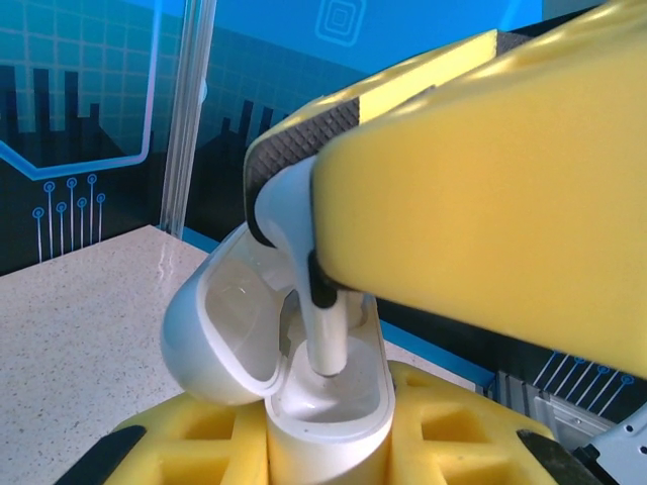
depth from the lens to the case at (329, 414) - 6.3 centimetres.
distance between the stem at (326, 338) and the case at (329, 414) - 1.7 centimetres.
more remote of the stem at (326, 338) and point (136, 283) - Point (136, 283).
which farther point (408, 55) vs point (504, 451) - Point (408, 55).
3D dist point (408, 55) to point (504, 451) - 65.4 centimetres.
